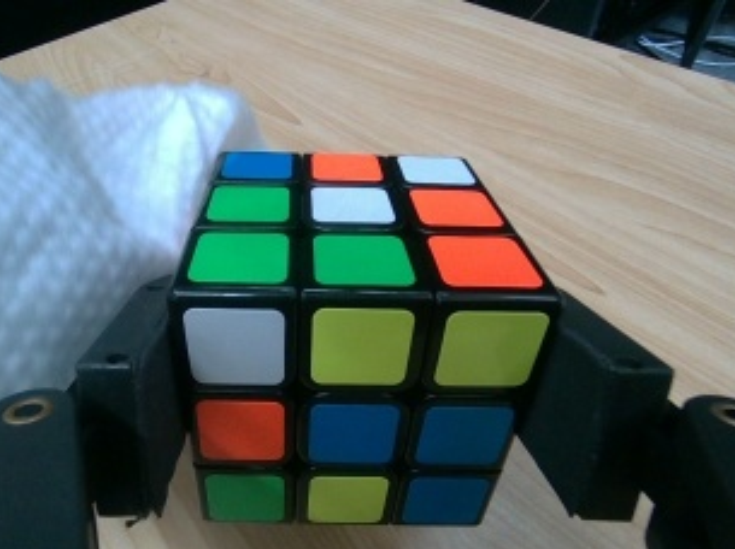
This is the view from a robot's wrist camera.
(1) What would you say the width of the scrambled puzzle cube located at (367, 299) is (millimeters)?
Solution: Somewhere near 50 millimeters.
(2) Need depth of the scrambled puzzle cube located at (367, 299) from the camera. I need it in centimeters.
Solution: The depth is 6.6 centimeters.
